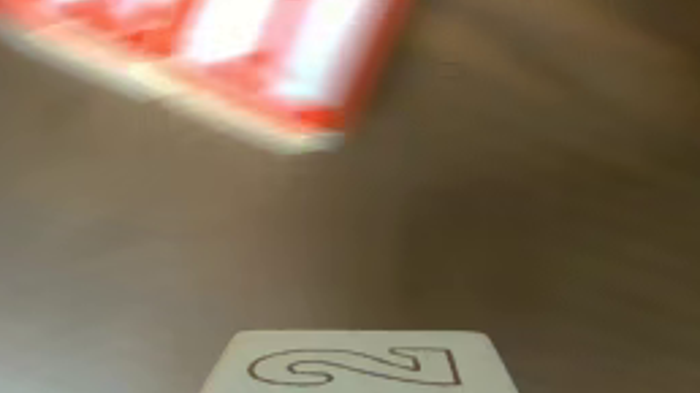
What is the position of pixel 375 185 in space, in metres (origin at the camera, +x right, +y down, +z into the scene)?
(0.005, -0.002, 0.173)

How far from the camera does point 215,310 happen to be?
0.168 m

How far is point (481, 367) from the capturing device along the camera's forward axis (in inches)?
3.64

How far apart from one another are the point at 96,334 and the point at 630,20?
0.123m

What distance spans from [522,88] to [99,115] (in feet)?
0.274

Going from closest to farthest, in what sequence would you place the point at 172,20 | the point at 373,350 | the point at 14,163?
the point at 373,350 < the point at 172,20 < the point at 14,163

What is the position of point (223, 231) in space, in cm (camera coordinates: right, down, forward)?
(-2.4, 0.7, 16.9)

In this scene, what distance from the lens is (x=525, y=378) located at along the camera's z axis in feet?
0.570

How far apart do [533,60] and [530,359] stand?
0.059 meters

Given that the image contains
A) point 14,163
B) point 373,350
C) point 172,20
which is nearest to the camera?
point 373,350

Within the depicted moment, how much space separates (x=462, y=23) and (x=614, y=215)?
0.161 feet

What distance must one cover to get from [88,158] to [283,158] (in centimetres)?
3.7

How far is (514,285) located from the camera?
0.174 meters

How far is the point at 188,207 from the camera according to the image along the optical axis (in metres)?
0.169

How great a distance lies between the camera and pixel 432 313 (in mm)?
173

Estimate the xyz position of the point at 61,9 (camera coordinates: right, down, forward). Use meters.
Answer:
(-0.046, -0.030, 0.139)

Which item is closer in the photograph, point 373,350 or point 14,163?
point 373,350

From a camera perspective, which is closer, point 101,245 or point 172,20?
point 172,20

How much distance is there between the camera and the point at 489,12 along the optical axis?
177mm

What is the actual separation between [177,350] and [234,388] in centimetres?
8.7

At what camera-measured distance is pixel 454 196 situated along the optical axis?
0.174 meters

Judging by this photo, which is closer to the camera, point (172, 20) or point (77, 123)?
point (172, 20)

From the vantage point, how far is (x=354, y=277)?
171 millimetres
